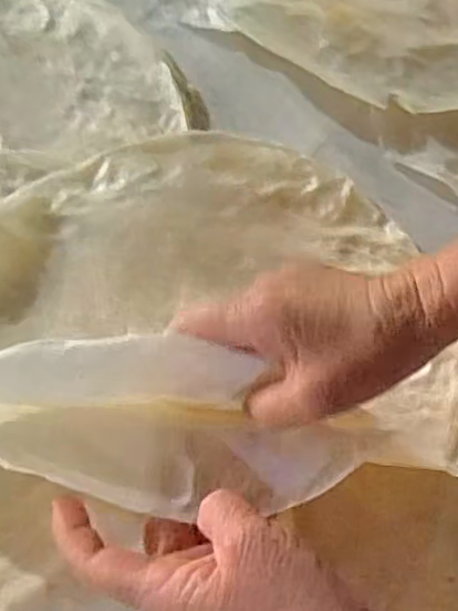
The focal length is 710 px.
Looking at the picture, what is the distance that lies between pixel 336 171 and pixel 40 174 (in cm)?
21.2

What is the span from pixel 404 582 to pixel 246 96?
38.7 cm

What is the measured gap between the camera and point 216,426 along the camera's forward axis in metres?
0.357

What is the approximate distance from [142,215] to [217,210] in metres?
0.052

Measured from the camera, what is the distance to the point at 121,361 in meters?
0.338

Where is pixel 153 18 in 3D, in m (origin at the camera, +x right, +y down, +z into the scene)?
(-0.056, -0.234, 0.634)

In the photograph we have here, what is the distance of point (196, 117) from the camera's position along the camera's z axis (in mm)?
572

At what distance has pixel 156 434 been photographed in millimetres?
361

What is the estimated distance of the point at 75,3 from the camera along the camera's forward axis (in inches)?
24.73

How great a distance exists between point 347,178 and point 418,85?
0.092 meters

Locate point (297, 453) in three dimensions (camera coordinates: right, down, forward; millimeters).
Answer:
(35, 75, 347)

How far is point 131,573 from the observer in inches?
11.85

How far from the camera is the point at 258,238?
515mm

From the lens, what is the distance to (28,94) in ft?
1.975

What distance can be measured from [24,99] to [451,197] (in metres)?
0.336

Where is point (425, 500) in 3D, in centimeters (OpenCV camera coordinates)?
(11.9, 11.9, 40.4)

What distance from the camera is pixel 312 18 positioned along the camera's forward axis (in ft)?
1.871
